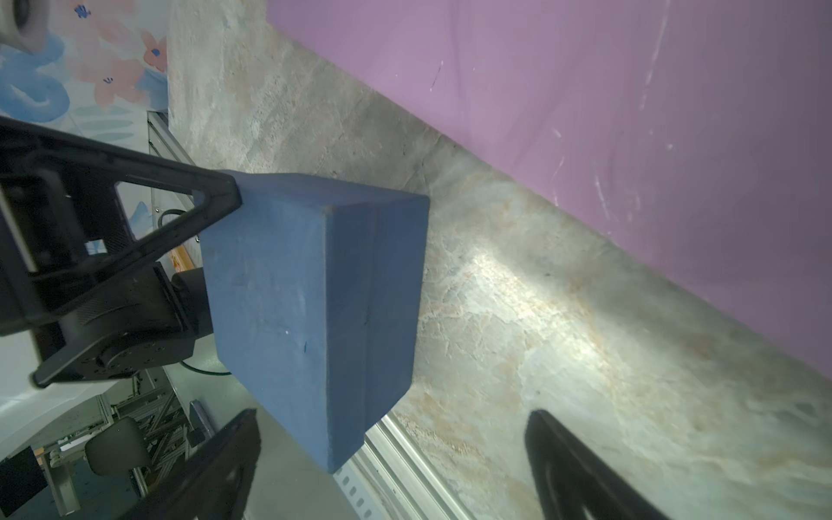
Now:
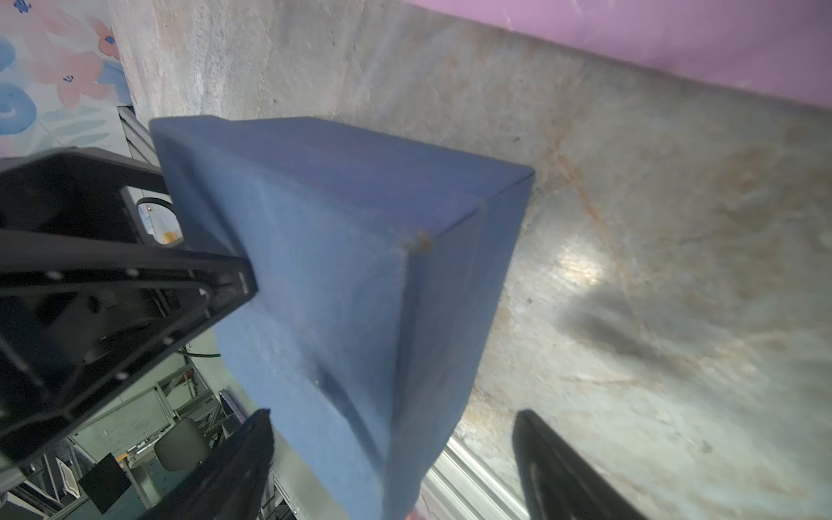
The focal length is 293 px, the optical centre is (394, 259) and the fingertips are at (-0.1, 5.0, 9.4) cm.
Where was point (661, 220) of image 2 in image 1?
[645, 362]
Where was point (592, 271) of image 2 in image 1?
[591, 384]
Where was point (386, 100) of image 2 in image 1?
[443, 210]
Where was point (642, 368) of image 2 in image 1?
[620, 463]
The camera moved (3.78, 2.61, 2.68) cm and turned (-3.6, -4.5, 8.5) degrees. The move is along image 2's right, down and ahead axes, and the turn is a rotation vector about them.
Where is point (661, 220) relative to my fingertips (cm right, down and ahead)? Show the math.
Same point in image 1: (645, 362)
Lens distortion: small, but non-square pixels can throw off triangulation
Depth ≈ 8.5 cm
Right of the camera = (x − centre x) × depth / focal length = (661 − 394) × 8.5 / 293 = 7.7 cm
Down from the camera = (y − centre y) × depth / focal length = (220 − 259) × 8.5 / 293 = -1.1 cm
Offset = (right, down, depth) − fingertips = (7.7, -1.1, 8.5) − (-0.1, 5.0, 9.4) = (7.8, -6.1, -0.9) cm
Between the fingers? no
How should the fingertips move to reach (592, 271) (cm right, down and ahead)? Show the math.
Same point in image 1: (591, 384)
Lens distortion: small, but non-square pixels can throw off triangulation
Depth ≈ 10.0 cm
Right of the camera = (x − centre x) × depth / focal length = (592 − 394) × 10.0 / 293 = 6.8 cm
Down from the camera = (y − centre y) × depth / focal length = (271 − 259) × 10.0 / 293 = 0.4 cm
Offset = (right, down, depth) − fingertips = (6.8, 0.4, 10.0) − (-0.1, 5.0, 9.4) = (6.9, -4.6, 0.6) cm
Between the fingers? no
